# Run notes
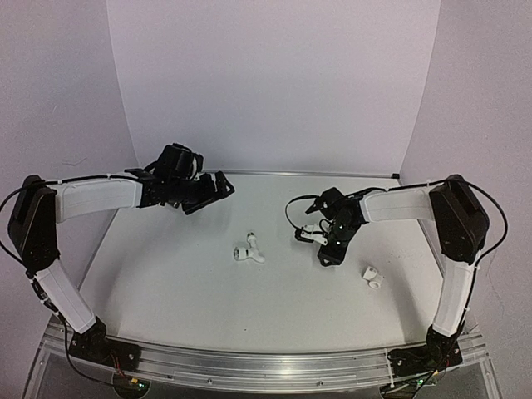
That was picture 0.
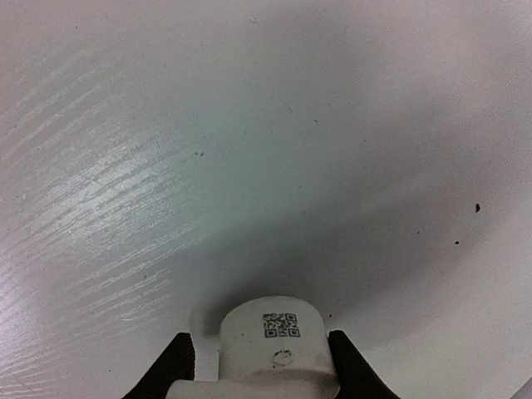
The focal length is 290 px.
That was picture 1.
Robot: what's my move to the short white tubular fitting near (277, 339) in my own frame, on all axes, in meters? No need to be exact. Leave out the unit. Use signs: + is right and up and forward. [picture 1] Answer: (+0.00, +0.02, -0.01)
